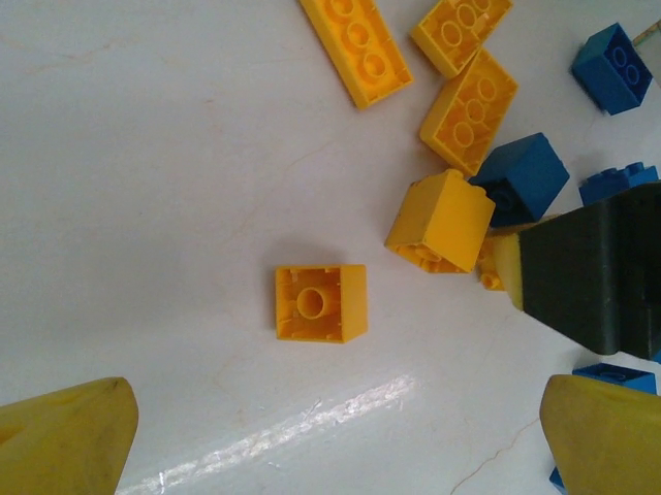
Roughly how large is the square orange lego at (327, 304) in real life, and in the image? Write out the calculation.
Real span ≈ 3.9 cm
Edges: (276, 304), (366, 304)
Span in the image = 366 - 276 = 90 px
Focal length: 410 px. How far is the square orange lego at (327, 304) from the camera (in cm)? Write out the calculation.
Depth = focal length · real span / span in the image = 410 · 3.9 / 90 = 17.8 cm
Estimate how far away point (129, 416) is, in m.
0.092
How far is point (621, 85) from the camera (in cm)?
26.1
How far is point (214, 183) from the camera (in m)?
0.173
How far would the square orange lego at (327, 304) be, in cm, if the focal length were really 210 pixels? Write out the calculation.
Depth = focal length · real span / span in the image = 210 · 3.9 / 90 = 9.1 cm
